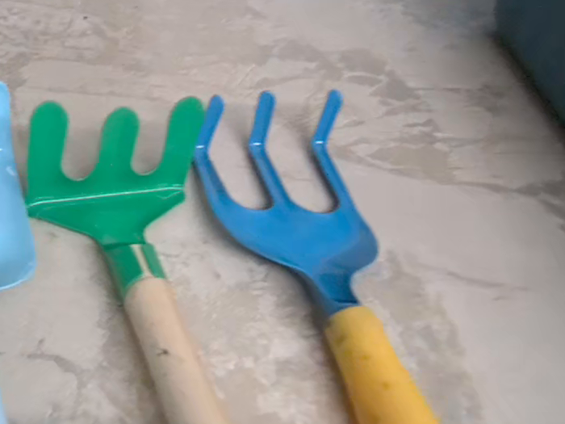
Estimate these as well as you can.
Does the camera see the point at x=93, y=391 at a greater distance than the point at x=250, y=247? no
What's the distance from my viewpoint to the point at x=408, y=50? 39.8cm
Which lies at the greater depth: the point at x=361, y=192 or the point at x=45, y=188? the point at x=361, y=192
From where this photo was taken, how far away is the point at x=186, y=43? 32.9cm
